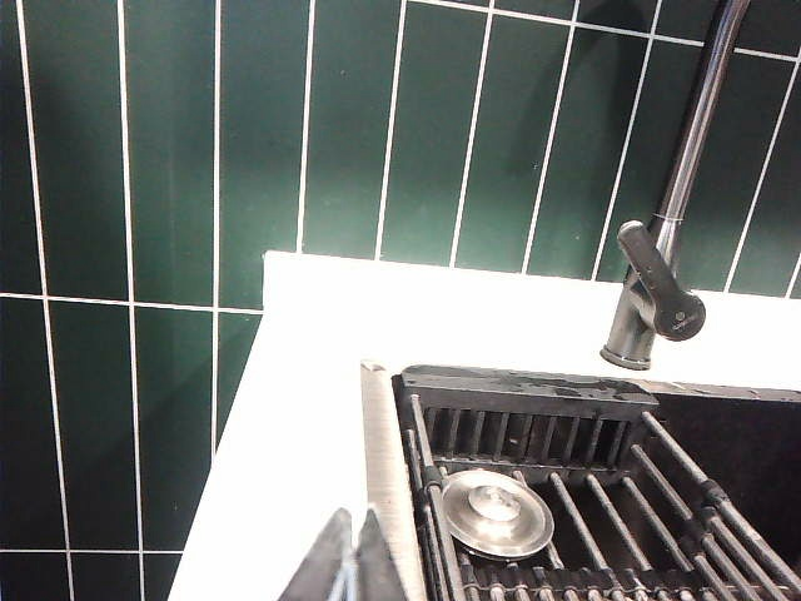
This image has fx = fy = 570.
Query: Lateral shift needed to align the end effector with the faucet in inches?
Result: 8.0 inches right
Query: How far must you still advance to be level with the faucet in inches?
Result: about 13.5 inches
